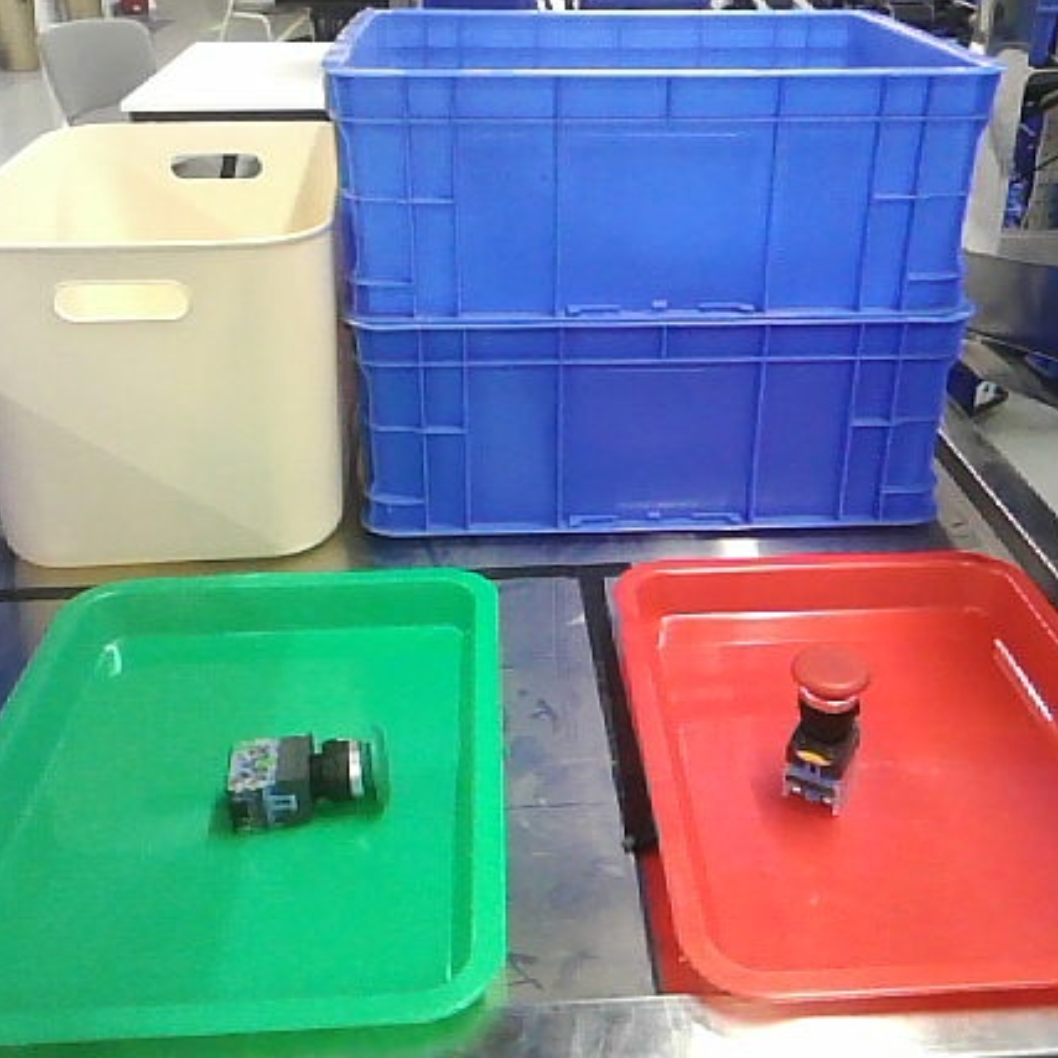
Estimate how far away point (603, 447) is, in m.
0.852
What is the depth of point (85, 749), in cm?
67.1
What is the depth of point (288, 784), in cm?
60.3
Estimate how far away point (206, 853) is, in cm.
59.9
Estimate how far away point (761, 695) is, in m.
0.708
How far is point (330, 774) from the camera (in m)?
0.611
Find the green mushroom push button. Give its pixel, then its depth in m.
(268, 779), 0.607 m
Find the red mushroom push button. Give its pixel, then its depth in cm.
(828, 680), 59.7 cm
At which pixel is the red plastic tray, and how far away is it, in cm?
(999, 821), 61.7 cm
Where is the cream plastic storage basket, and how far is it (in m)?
(144, 333), 0.750 m
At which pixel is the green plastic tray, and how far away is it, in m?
(92, 856), 0.593 m
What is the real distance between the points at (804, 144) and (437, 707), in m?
0.413
